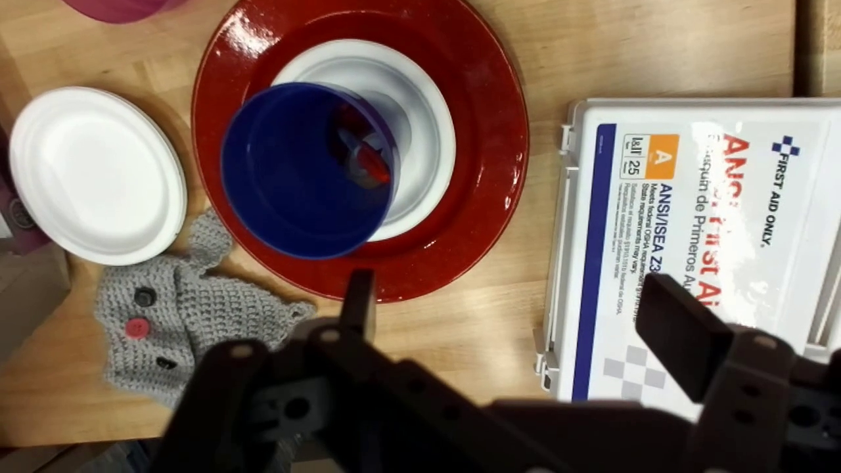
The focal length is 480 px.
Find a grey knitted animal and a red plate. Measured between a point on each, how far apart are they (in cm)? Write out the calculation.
Grey knitted animal: at (173, 309), depth ~ 42.6 cm
Red plate: at (270, 30), depth ~ 34.2 cm
Gap in the image plane ~ 23.9 cm
Depth gap = 42.6 - 34.2 = 8.4 cm
Distance = sqrt(gap in the image plane**2 + depth gap**2) = sqrt(23.9**2 + 8.4**2) = 25.3 cm
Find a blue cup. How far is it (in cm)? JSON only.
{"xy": [311, 159], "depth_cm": 33.2}
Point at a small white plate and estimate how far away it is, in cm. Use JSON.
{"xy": [97, 175], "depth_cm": 41.1}
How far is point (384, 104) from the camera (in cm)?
35.2
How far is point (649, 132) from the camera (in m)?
0.290
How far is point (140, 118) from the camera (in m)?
0.379
